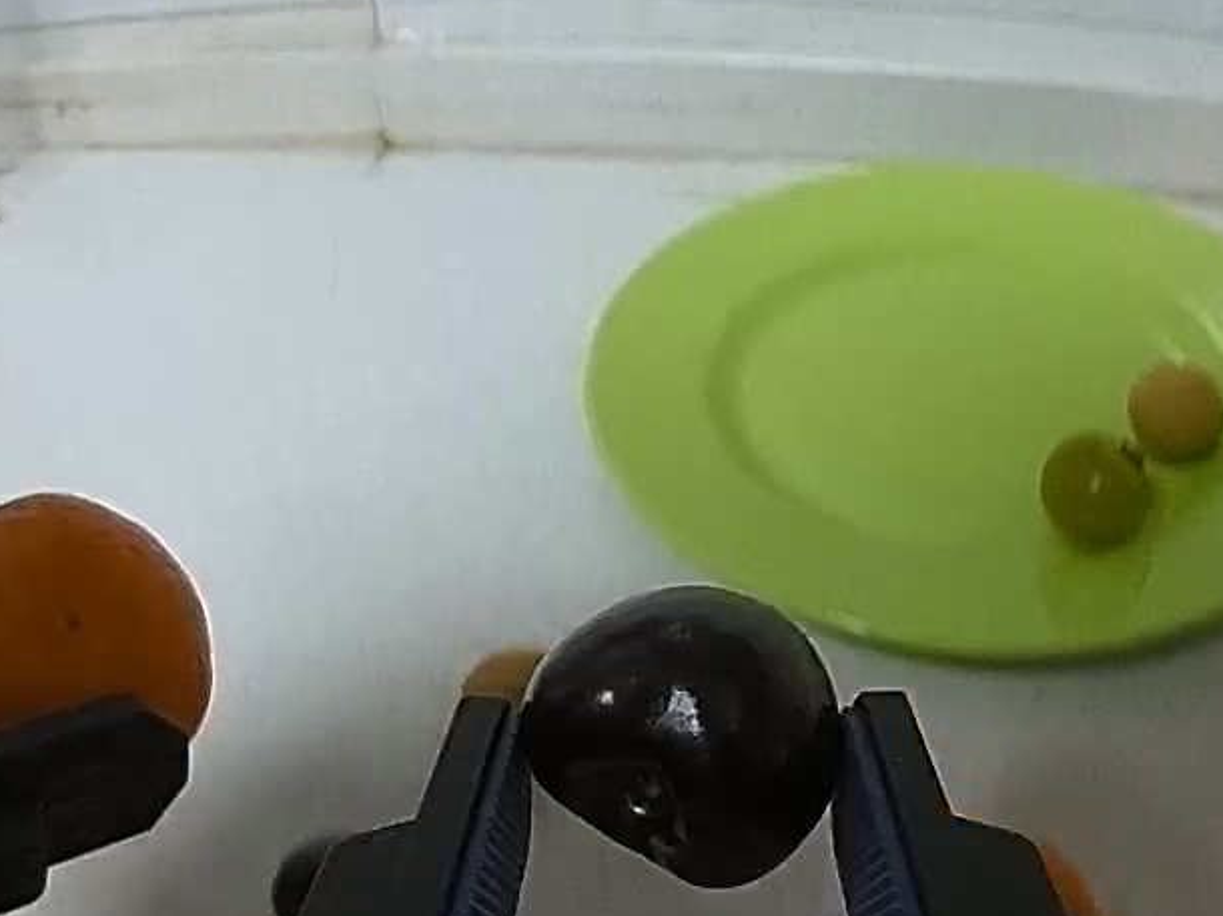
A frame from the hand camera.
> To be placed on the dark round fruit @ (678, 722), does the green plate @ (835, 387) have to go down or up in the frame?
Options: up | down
down
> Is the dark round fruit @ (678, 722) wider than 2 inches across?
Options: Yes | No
No
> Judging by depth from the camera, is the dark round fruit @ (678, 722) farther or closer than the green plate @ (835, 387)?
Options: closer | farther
closer
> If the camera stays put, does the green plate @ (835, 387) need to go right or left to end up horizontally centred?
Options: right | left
left
